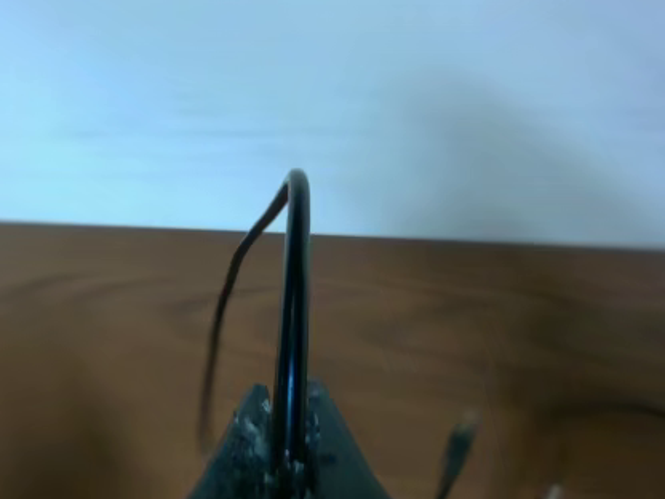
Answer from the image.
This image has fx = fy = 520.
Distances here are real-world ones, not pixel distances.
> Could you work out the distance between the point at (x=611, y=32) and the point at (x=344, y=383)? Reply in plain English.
In the real scene, the point at (x=611, y=32) and the point at (x=344, y=383) are separated by 31.4 cm, point to point.
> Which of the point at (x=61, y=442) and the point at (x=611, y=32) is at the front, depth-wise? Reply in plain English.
The nearer to the camera, of the point at (x=61, y=442) and the point at (x=611, y=32), is the point at (x=611, y=32).
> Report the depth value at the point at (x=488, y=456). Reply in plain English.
In camera coordinates, the point at (x=488, y=456) has a depth of 40.7 cm.
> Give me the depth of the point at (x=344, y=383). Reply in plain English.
The z-distance from the camera to the point at (x=344, y=383) is 45.0 cm.
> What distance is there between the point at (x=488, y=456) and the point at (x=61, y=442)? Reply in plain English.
The 3D distance between the point at (x=488, y=456) and the point at (x=61, y=442) comes to 36.4 cm.
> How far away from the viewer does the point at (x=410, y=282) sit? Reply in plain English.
The range from the camera to the point at (x=410, y=282) is 50.2 cm.
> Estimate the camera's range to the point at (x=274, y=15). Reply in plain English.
The range from the camera to the point at (x=274, y=15) is 33.8 cm.
